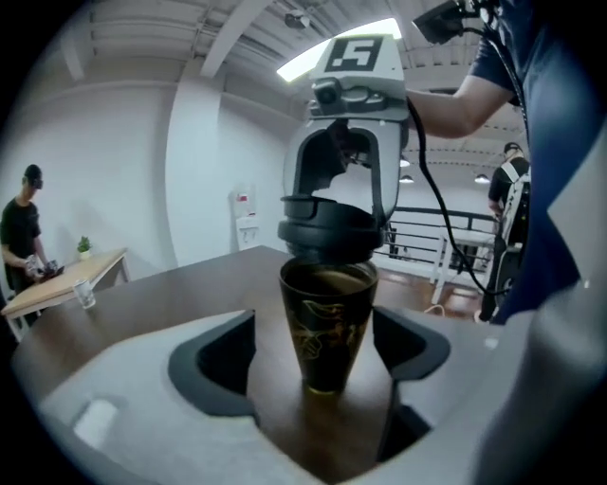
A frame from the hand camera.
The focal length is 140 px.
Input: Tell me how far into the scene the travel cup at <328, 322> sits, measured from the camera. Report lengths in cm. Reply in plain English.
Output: The travel cup at <328, 322> appears at a camera distance of 9.7 cm.
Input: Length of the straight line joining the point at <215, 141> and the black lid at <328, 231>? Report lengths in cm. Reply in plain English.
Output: The black lid at <328, 231> lies at a distance from the point at <215, 141> of about 177.8 cm.
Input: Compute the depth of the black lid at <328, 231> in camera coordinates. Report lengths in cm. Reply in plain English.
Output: Relative to the camera, the black lid at <328, 231> sits at a depth of 7.6 cm.
